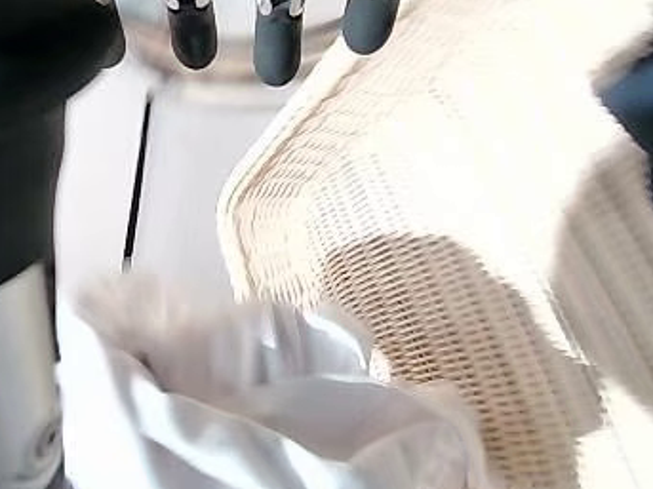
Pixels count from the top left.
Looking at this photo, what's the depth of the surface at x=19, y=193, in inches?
The depth is 2.4 in.
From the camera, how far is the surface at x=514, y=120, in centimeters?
Roughly 33.7 cm.
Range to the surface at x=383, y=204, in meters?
0.403 m.
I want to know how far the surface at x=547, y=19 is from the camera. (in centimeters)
The surface at x=547, y=19 sits about 31.0 cm away.
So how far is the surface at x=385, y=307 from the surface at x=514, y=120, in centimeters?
approx 13.7 cm
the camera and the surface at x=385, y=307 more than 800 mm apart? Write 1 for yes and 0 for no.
0
